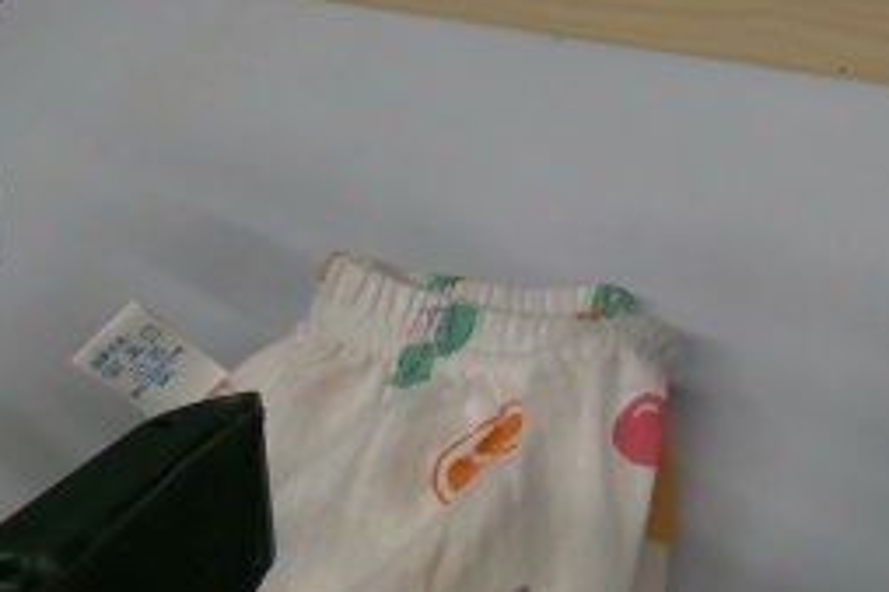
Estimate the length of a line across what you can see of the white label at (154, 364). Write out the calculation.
True size: about 2.0 cm
Edges: (127, 400), (179, 334)
Size in pixels = sqrt((179 - 127)^2 + (400 - 334)^2) = 84 px
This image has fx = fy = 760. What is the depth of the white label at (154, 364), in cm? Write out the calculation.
Distance = focal length * true size / size in pixels = 760 * 2.0 / 84 = 18.1 cm
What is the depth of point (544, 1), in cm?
32.8
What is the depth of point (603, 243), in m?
0.209
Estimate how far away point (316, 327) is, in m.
0.196
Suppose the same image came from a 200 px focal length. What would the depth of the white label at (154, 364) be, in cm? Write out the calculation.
Distance = focal length * true size / size in pixels = 200 * 2.0 / 84 = 4.8 cm
